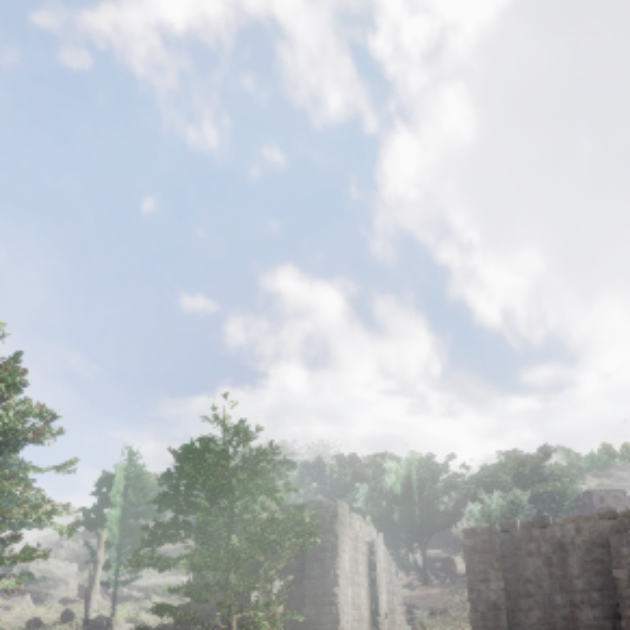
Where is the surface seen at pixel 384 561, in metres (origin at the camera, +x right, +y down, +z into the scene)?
(3.36, 12.16, 31.64)

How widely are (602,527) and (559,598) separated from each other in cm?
289

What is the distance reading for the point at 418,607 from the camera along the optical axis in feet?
137

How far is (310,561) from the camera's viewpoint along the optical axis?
24.9 m

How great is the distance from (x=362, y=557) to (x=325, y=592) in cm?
458

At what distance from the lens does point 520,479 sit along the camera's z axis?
64.0 meters

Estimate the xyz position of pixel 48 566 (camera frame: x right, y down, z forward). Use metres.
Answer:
(-21.70, 21.24, 56.58)

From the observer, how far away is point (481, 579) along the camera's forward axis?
22.7 metres

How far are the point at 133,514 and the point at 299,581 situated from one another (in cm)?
1842

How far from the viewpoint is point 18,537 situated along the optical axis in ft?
73.4

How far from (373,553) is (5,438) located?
15425 mm

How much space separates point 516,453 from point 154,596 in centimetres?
3609

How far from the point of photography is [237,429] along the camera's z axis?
17.4 metres

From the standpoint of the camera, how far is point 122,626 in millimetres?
27071

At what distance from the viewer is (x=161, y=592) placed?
198ft

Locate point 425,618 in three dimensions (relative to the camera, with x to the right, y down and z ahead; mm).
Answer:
(6152, 17169, 35823)

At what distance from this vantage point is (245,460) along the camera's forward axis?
17.4 metres
